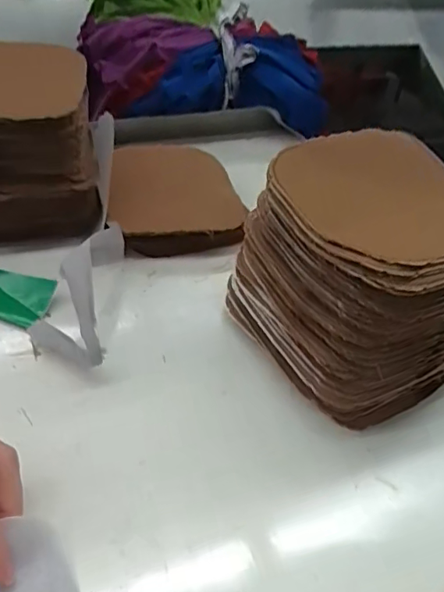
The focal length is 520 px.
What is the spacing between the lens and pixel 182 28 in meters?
0.597

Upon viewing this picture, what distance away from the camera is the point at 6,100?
0.567 metres

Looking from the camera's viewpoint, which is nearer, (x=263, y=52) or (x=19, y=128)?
(x=19, y=128)

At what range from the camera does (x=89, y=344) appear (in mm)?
328

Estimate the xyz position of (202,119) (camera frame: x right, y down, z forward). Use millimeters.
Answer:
(-23, -197, 597)

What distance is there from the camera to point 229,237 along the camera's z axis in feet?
1.475

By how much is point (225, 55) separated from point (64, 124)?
0.908 feet

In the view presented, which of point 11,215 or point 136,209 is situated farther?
point 136,209

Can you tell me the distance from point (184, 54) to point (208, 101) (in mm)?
54

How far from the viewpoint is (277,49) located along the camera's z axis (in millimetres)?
627

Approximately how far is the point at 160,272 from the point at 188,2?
0.402m

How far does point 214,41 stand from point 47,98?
0.197 meters

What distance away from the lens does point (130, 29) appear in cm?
58.7

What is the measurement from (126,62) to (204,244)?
0.278 metres

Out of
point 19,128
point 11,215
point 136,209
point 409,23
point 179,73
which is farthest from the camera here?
point 409,23

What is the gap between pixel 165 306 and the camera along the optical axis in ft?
1.346

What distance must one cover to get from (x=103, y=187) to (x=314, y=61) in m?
0.366

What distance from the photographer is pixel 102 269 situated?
39.6 centimetres

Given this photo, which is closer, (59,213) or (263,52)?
(59,213)

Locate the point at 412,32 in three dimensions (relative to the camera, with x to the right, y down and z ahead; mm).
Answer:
(336, -466, 982)

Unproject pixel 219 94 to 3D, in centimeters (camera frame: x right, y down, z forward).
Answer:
(-0.4, -22.5, 60.3)

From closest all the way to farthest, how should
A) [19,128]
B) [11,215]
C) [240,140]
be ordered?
[19,128] → [11,215] → [240,140]

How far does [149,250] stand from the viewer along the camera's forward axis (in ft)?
1.447
